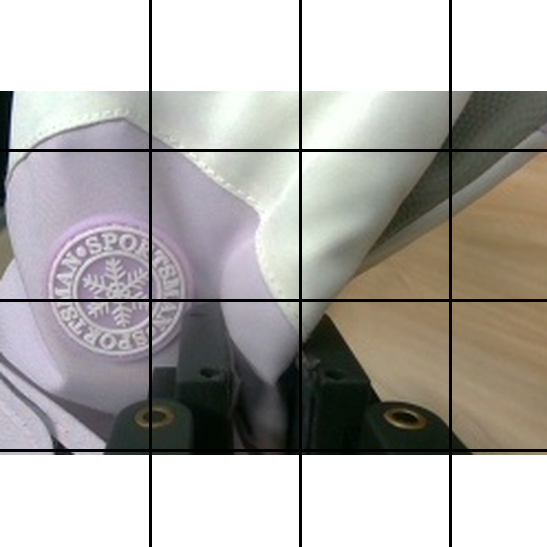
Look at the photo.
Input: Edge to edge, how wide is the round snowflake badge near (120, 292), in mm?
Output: 26 mm wide.
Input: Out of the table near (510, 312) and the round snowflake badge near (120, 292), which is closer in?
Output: Should be the round snowflake badge.
